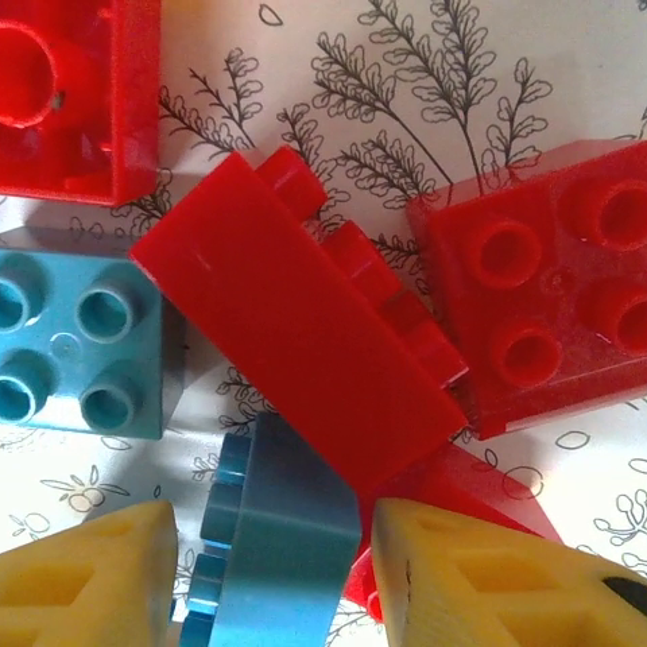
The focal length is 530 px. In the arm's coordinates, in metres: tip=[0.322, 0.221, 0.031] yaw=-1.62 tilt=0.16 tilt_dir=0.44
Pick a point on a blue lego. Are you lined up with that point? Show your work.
Blue lego: pixel (282, 525)
Spot straight below the gripper: (276, 523)
Offset right in the image: about 0.002 m
Offset up in the image: about 0.009 m
Image right, in the arm's axes = (cos(yaw), sin(yaw)) = (cos(-1.62), sin(-1.62)) = (-0.049, -0.999)
Image up, in the arm's axes = (-sin(yaw), cos(yaw)) = (0.999, -0.049)
Move = offset right * image right + offset up * image up = 0.002 * (-0.049, -0.999) + 0.009 * (0.999, -0.049) = (0.009, -0.002) m
New position = tip + move = (0.322, 0.221) + (0.009, -0.002) = (0.331, 0.219) m
Length of the move = sqrt(0.009^2 + (-0.002)^2) = 0.009 m
Lined up (within 0.02 m)? 0.009 < 0.02, so yes
